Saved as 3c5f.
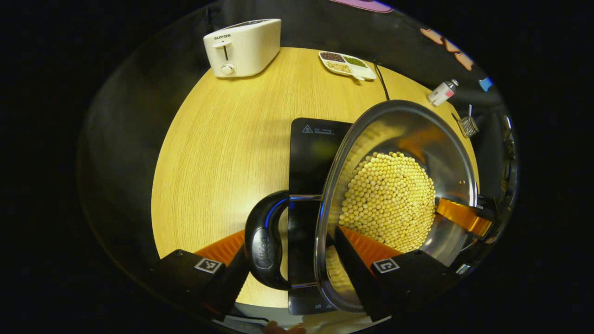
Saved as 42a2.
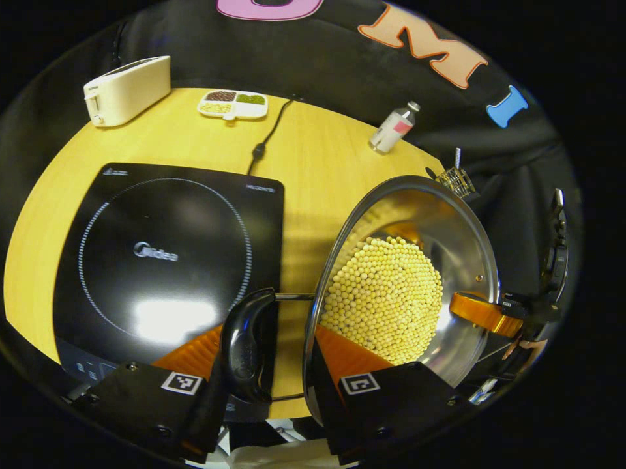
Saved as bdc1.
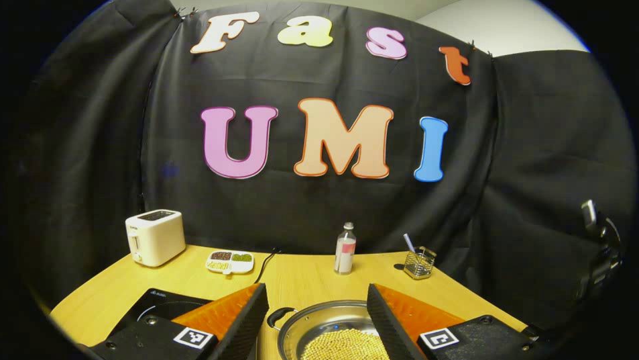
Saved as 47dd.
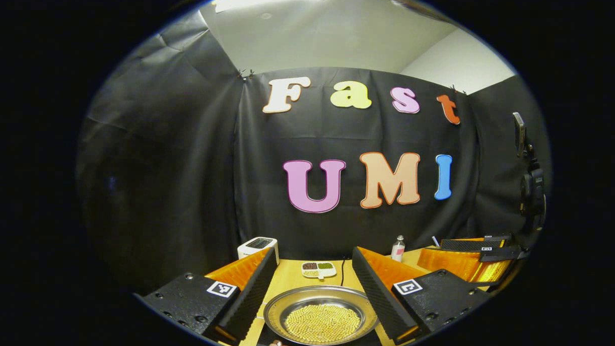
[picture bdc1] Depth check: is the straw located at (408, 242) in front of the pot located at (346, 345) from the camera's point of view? No
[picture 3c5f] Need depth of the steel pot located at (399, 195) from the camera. The steel pot located at (399, 195) sits about 154 mm away.
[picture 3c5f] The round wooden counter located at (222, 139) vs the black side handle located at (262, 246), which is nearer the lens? The closer one is the black side handle.
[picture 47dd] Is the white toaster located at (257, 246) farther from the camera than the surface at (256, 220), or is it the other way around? The surface at (256, 220) is farther.
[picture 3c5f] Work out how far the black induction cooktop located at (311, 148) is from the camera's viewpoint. Close to 156 mm.
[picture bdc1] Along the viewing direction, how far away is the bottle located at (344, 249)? Its depth is about 635 mm.
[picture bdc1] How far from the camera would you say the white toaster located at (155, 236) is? Roughly 469 mm.
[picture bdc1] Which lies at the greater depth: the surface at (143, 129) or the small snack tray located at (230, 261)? The surface at (143, 129) is farther.
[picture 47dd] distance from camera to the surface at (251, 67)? Roughly 1423 mm.
